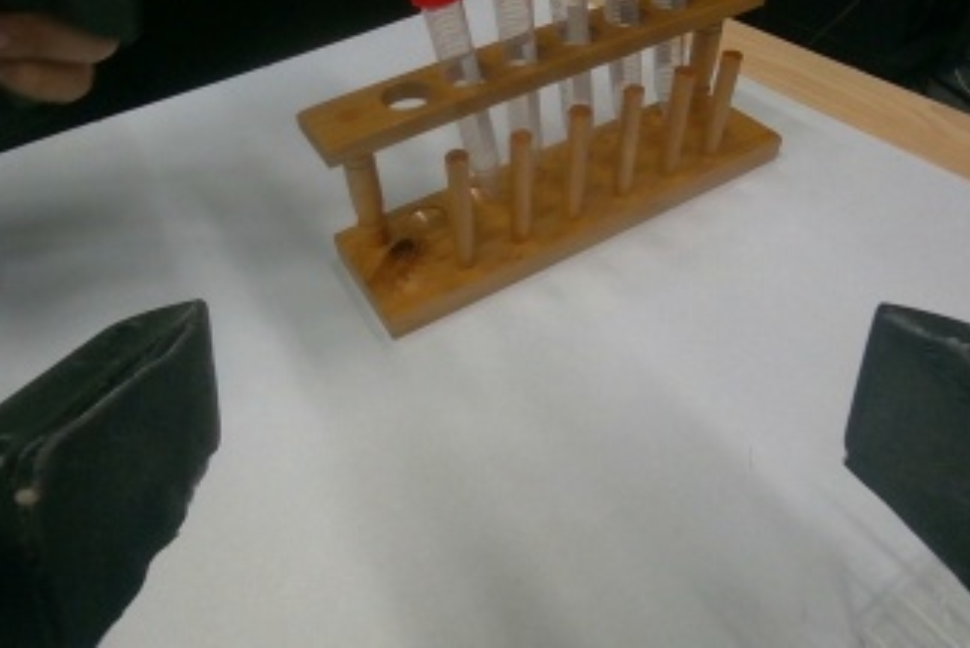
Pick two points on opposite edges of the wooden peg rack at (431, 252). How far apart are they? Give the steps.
Actual size ≈ 19.3 cm
Edges: (358, 220), (736, 78)
Size in pixels = √((736 - 358)² + (220 - 78)²) = 404 px
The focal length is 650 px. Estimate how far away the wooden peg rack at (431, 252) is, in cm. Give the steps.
Depth = focal length · actual size / size in pixels = 650 · 19.3 / 404 = 31.1 cm
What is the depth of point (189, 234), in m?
0.357
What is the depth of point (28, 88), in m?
0.252
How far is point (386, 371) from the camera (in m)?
0.281
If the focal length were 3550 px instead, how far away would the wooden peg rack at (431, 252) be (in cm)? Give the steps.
Depth = focal length · actual size / size in pixels = 3550 · 19.3 / 404 = 169.6 cm
